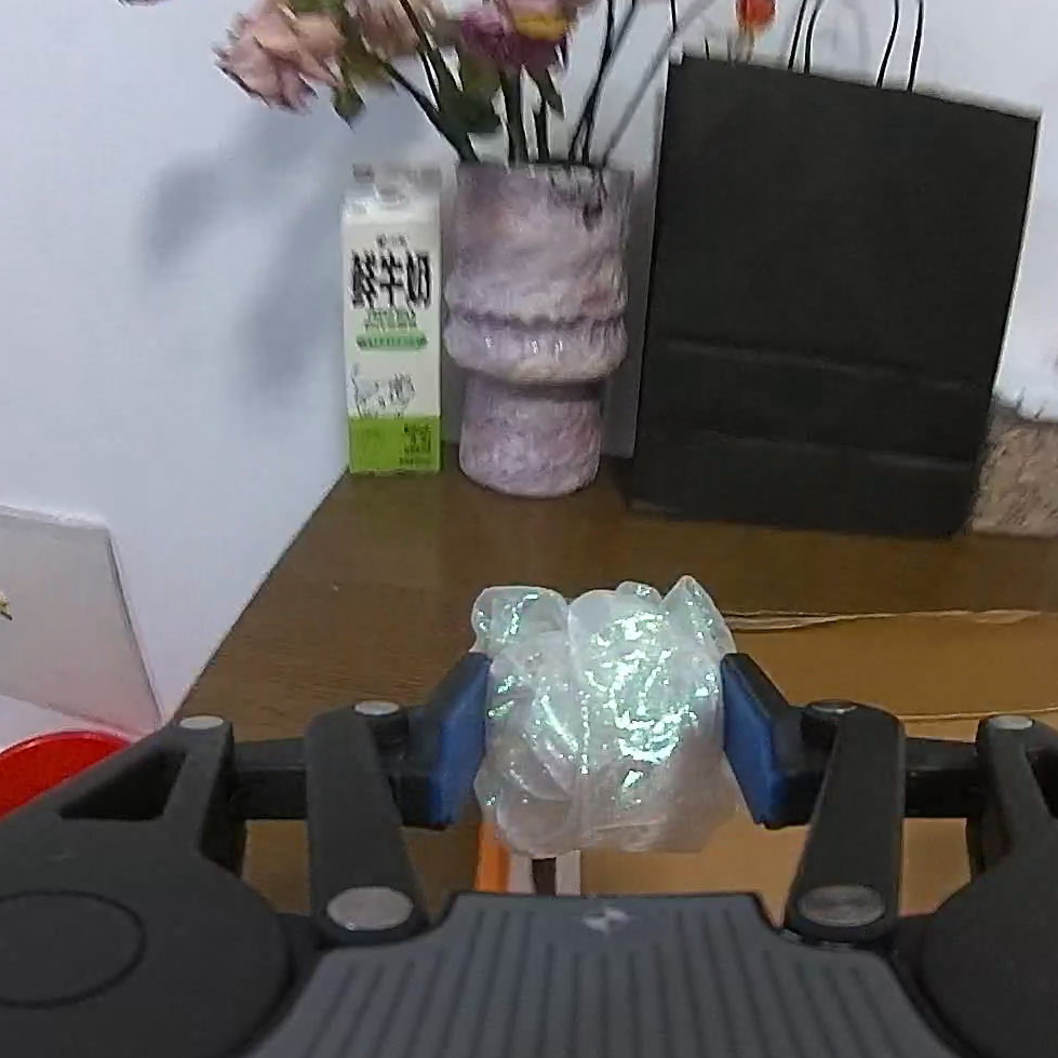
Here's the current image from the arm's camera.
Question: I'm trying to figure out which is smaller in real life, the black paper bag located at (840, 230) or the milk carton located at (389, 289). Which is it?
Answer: The milk carton

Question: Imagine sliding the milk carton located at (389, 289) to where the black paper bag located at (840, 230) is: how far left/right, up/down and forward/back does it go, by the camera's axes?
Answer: Right 31.7 centimetres / up 3.3 centimetres / back 3.9 centimetres

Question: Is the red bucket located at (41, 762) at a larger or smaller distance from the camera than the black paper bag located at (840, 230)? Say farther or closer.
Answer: Farther

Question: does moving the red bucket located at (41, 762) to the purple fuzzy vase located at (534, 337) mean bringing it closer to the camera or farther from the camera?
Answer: Closer

